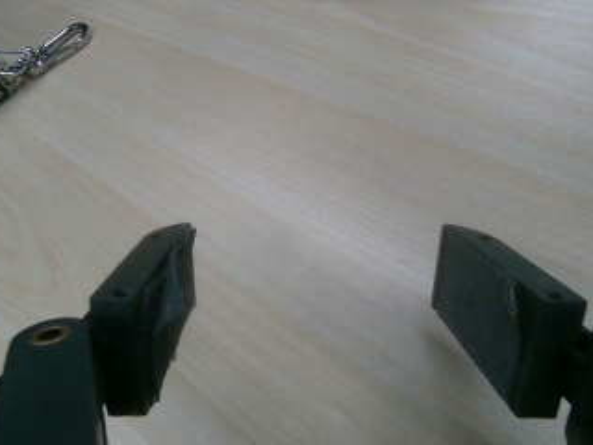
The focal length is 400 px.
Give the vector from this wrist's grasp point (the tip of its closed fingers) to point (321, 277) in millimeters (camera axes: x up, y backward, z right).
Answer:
(-12, -25, 5)

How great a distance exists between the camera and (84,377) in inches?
2.12

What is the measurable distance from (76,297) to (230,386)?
2.95 inches

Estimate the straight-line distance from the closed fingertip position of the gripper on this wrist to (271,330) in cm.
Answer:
3.7

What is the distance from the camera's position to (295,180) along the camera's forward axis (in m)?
0.157

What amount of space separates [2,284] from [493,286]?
0.187 meters

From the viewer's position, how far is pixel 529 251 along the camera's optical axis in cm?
12.7

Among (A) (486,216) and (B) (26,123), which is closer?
(A) (486,216)

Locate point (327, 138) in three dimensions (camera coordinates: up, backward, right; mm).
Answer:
(34, -163, 12)

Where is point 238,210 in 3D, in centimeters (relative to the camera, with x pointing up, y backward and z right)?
(0.5, -15.7, -2.3)

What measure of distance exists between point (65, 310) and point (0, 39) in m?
0.220

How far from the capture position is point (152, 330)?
0.070 meters

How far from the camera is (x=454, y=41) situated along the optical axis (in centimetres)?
17.0

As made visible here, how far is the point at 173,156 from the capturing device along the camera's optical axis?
0.177 metres

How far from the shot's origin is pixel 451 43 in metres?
0.170

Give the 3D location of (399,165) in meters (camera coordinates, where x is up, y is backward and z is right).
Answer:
(0.021, -0.150, 0.038)

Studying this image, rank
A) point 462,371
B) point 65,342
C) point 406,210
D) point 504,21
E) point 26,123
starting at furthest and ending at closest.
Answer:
point 26,123 → point 504,21 → point 406,210 → point 462,371 → point 65,342

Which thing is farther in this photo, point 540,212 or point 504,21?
point 504,21

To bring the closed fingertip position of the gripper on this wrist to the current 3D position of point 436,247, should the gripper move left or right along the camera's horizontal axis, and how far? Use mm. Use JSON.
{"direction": "right", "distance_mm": 42}

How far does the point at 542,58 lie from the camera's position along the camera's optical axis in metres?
0.157

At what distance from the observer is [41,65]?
22.7 centimetres

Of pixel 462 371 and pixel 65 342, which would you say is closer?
pixel 65 342

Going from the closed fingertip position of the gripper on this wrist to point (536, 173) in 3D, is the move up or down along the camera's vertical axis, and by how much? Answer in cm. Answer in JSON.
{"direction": "up", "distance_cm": 2.3}

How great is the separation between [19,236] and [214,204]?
0.312 ft

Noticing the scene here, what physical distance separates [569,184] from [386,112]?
68mm

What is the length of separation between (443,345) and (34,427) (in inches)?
4.15

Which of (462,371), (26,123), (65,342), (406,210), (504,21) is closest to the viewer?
(65,342)
